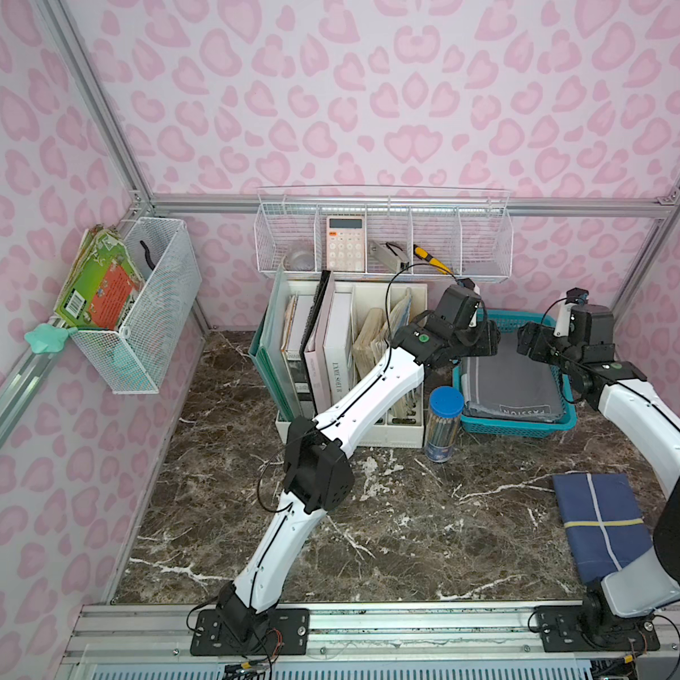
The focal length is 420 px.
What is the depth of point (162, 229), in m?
1.00
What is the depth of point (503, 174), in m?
0.94
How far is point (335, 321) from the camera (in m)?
0.88
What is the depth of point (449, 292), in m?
0.68
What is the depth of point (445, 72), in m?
0.80
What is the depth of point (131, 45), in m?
0.76
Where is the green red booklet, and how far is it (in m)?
(102, 281), 0.745 m
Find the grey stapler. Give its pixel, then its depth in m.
(389, 254), 1.009 m
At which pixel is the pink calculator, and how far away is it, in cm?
(345, 234), 96.5 cm
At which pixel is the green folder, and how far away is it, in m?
(271, 352), 0.776 m
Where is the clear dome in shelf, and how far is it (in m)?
(303, 260), 0.999 m
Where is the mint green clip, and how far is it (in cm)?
(42, 340), 63.3 cm
